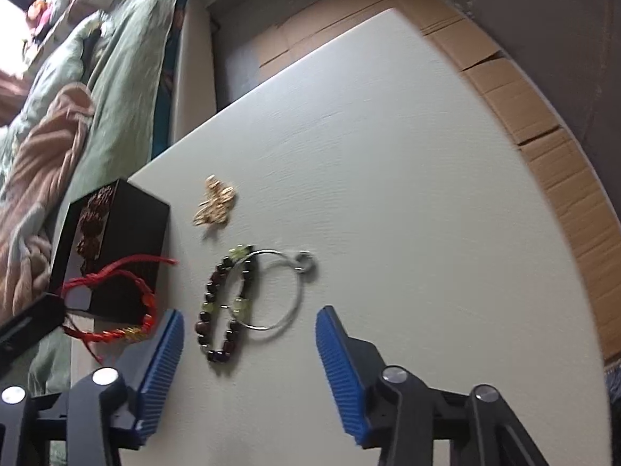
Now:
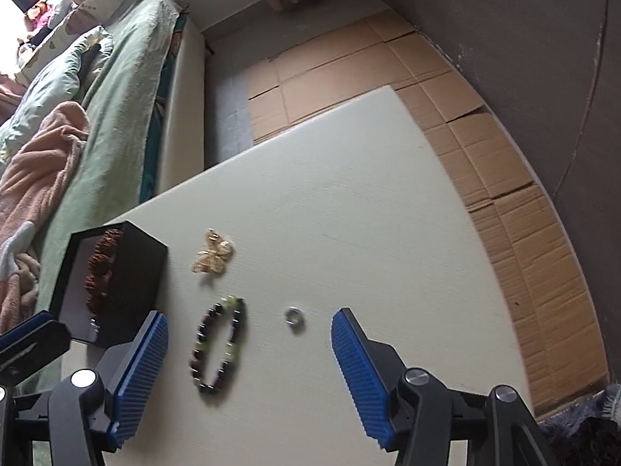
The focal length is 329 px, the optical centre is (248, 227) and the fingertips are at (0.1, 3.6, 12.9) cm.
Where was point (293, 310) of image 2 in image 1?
[304, 254]
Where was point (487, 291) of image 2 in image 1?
[533, 216]
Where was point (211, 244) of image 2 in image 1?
[212, 193]
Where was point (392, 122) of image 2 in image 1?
[397, 42]
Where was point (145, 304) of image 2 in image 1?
[147, 265]
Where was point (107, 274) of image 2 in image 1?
[99, 234]
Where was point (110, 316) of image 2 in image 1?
[106, 280]
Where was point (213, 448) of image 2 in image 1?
[224, 424]
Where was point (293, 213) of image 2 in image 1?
[297, 148]
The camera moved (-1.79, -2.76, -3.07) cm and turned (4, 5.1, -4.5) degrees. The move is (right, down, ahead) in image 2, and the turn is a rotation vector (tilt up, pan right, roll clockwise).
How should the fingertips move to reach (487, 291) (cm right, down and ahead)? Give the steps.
Match in image 1: (533, 216)
Lens distortion: too large to triangulate
Estimated depth ~ 15.9 cm
Right of the camera ~ 14.6 cm
Down from the camera ~ 3.9 cm
From the fingertips = (right, down, depth) - fingertips = (14.6, 3.9, 15.9) - (0.1, 3.6, 12.9) = (14.5, 0.3, 3.0) cm
Between the fingers? no
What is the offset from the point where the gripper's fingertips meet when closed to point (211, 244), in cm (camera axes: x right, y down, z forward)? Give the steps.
Match in image 1: (212, 193)
Lens distortion: small
Without the rotation = (212, 193) rotated by (-4, -5.1, 4.5) degrees = (184, 212)
Shift in y = 212 - 244 = -32 px
Pixels from centre = 212 - 227 = -15 px
Depth = (focal length * move down - pixels from centre * move ahead) / shift = (329 * (-2.76) - (-15) * (-3.07)) / (-32) = (-908.04 - 46.05) / (-32) = -954.09 / (-32) = 29.8 cm
Right of the camera = (x - centre x) * depth / focal length = (211 - 248) * 29.8 / 329 = -3.4 cm
Down from the camera = (y - centre y) * depth / focal length = (244 - 227) * 29.8 / 329 = 1.5 cm
From the fingertips = (right, down, depth) - fingertips = (-3.4, 1.5, 29.8) - (0.1, 3.6, 12.9) = (-3.5, -2.1, 16.9) cm
Between the fingers? no
